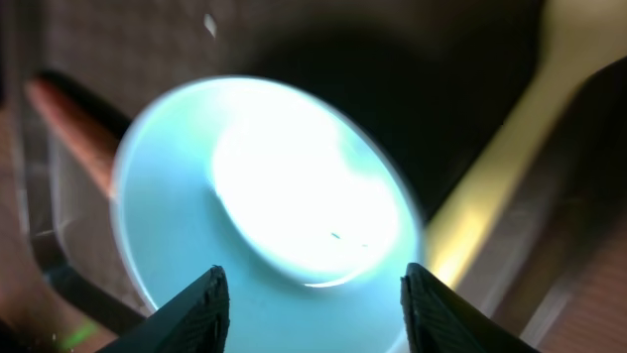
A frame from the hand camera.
**Could you estimate how far the yellow spoon at pixel (x=491, y=196) is from the camera in centimetres? Roughly is fine. Digits only.**
12

**Please report the distance between the lens and the spot at (x=320, y=65). In centimetres, please. Roughly is fine. Digits only.**
14

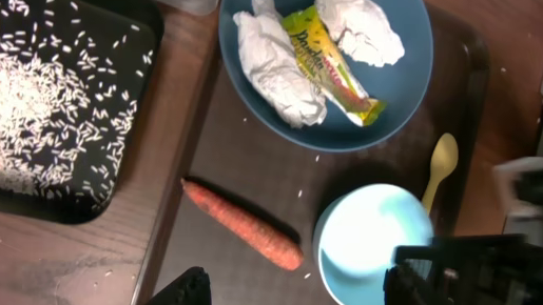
**Could you estimate how far the yellow-green wrapper at pixel (x=330, y=63) is from the camera in centimetres? Roughly is fine. Digits only.**
33

**Please report the distance between the lens and the spot at (x=89, y=181). In centimetres, please. Roughly is fine. Digits only.**
30

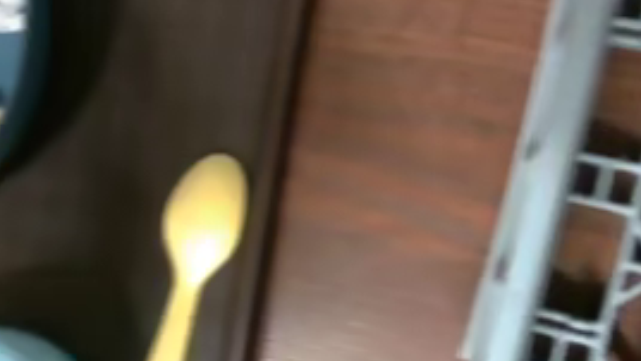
**Could you estimate how far the yellow spoon at pixel (x=182, y=307) is from the camera in centimetres? Roughly is fine. Digits only.**
34

**Please report the distance between the lens and the spot at (x=132, y=221). In centimetres, please. Roughly is fine. Digits only.**
35

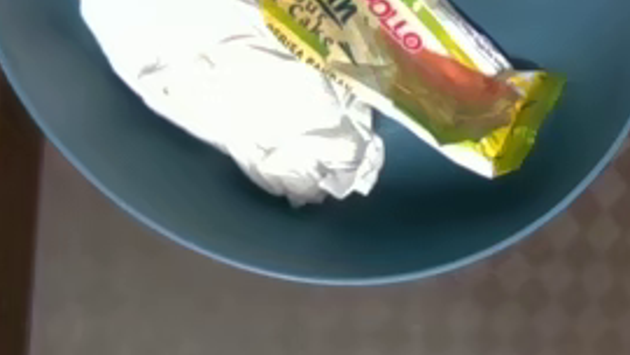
**Could you estimate how far the dark-blue plate at pixel (x=607, y=24) is from the camera in centimetres? Roughly is fine. Digits only.**
25

**Please report the distance between the lens and the spot at (x=85, y=110). In centimetres, please. Roughly is fine. Digits only.**
23

